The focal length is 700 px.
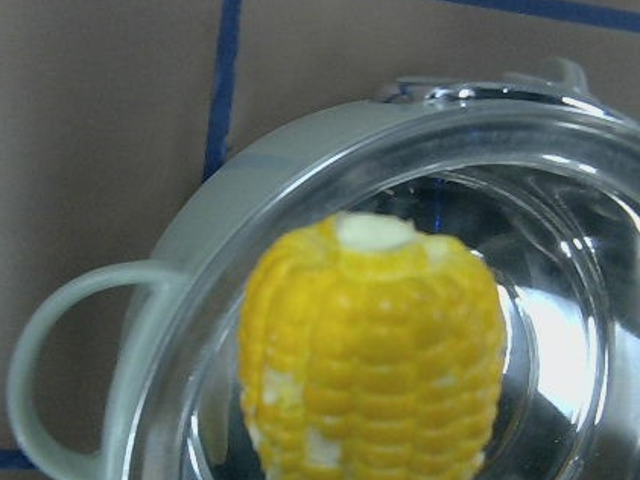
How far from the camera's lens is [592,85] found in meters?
0.368

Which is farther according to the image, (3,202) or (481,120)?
(3,202)

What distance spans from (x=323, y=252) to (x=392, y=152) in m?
0.102

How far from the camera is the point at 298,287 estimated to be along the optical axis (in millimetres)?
113

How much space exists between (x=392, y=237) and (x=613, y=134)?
148mm

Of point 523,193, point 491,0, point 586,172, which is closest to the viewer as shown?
point 586,172

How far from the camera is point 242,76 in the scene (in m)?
0.327

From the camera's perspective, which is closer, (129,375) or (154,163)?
(129,375)

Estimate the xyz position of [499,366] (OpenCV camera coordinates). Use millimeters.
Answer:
(31, 22, 122)

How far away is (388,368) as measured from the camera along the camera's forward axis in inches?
4.26

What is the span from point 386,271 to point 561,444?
0.859 feet

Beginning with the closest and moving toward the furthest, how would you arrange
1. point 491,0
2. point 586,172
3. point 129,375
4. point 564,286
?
1. point 129,375
2. point 586,172
3. point 564,286
4. point 491,0

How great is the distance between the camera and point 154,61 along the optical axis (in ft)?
1.038

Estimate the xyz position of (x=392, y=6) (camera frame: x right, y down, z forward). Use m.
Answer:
(0.035, -0.111, 0.338)

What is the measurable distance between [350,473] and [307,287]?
0.032 metres

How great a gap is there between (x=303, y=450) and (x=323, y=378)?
15mm

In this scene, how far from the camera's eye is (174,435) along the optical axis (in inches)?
8.35

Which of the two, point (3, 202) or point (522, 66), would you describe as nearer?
point (3, 202)

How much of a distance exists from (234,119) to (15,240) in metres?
0.113

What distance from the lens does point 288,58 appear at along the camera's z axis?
12.99 inches

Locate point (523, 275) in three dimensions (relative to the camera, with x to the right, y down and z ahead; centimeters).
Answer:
(9.5, 1.7, 33.3)

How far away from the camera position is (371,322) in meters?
0.107

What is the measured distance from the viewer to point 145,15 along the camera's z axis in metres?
0.312
